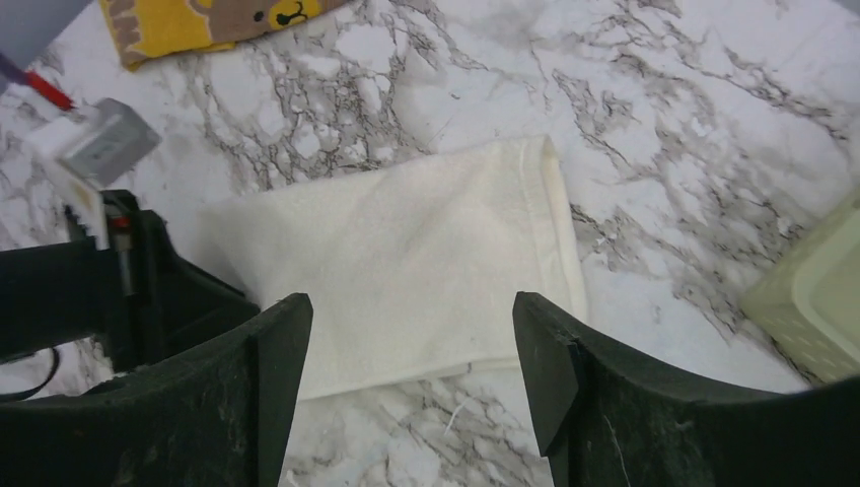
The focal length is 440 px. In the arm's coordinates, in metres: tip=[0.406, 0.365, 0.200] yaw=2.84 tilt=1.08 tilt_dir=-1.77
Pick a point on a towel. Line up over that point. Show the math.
Towel: at (413, 242)
Spot straight below the gripper: (467, 318)
Offset right in the image ≈ -0.041 m
Offset up in the image ≈ 0.057 m
Image right, in the arm's axes = (cos(yaw), sin(yaw)) = (cos(2.84), sin(2.84)) = (-0.955, 0.297)
Image up, in the arm's axes = (-sin(yaw), cos(yaw)) = (-0.297, -0.955)
Move = offset right × image right + offset up × image up = -0.041 × (-0.955, 0.297) + 0.057 × (-0.297, -0.955) = (0.022, -0.067) m
New position = tip + move = (0.406, 0.365) + (0.022, -0.067) = (0.428, 0.298) m
Length of the move = √(0.022² + (-0.067)²) = 0.071 m
Lined up already (within 0.02 m)? 0.071 ≥ 0.02, so no
